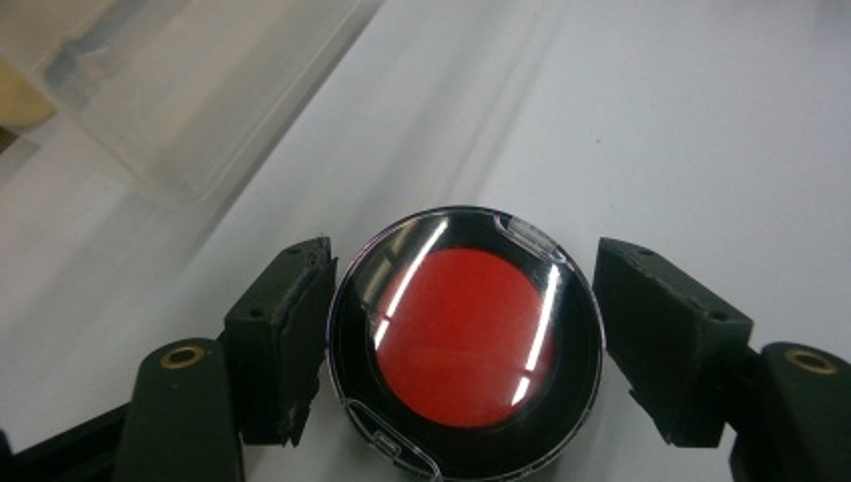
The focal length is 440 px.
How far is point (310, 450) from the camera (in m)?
0.103
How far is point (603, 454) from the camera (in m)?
0.103
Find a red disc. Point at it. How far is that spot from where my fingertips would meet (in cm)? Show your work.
Where the fingertips would meet: at (462, 270), depth ≈ 11.4 cm
Red disc: at (462, 340), depth ≈ 8.2 cm
Ahead = object depth - fingertip depth = 8.2 - 11.4 = -3.2 cm
Right of the fingertips ≈ -0.3 cm
Down from the fingertips ≈ 1.1 cm
Total distance = sqrt(ahead^2 + right^2 + down^2) = sqrt((-3.2)^2 + (-0.3)^2 + 1.1^2) = 3.4 cm
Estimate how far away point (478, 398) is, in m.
0.078
